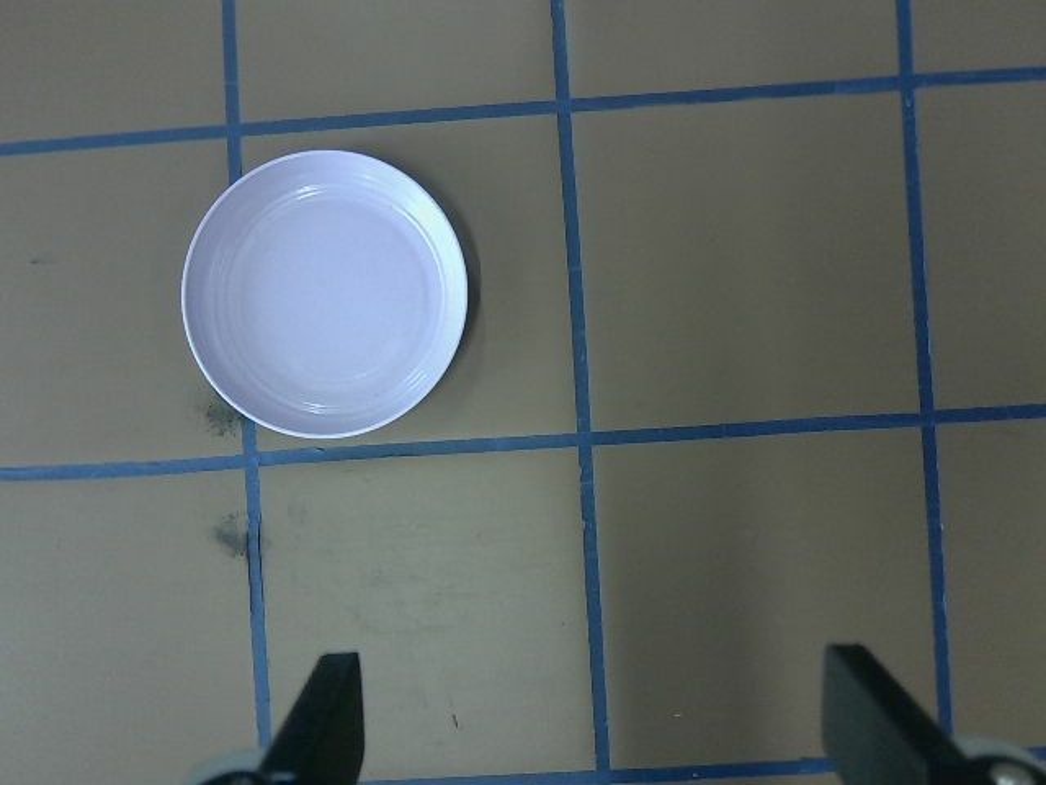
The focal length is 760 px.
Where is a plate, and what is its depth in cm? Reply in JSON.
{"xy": [324, 287], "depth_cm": 54.2}
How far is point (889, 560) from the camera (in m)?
0.528
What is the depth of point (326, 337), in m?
0.542
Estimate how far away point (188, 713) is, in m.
0.542
